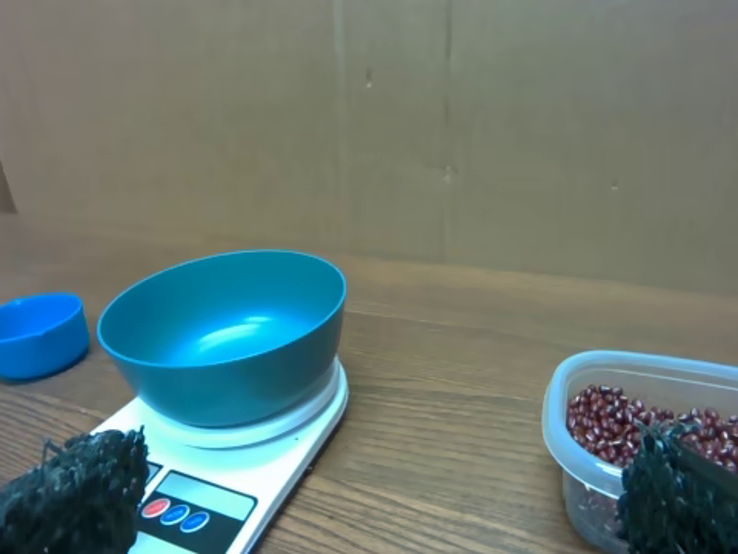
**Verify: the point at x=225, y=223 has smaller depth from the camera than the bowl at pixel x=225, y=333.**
No.

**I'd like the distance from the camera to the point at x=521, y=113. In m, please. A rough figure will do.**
0.55 metres.

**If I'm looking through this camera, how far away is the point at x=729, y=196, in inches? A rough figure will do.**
20 inches.

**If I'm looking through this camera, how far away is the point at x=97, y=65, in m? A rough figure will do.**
0.76 metres.

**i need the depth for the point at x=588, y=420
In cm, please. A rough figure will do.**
30 centimetres.

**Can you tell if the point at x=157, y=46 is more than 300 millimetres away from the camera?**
Yes.

